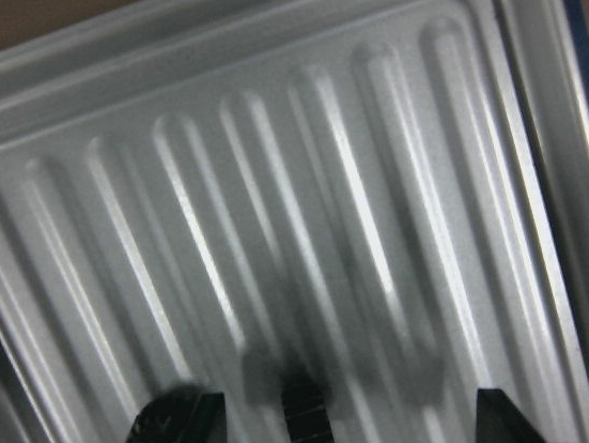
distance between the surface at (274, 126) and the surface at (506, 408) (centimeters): 10.1
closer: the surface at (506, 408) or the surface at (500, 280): surface at (506, 408)
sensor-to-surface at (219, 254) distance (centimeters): 15.2
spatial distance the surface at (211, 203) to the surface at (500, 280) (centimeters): 9.3
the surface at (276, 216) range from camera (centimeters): 15.1
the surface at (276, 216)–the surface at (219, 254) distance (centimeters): 2.1
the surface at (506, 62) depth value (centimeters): 14.3
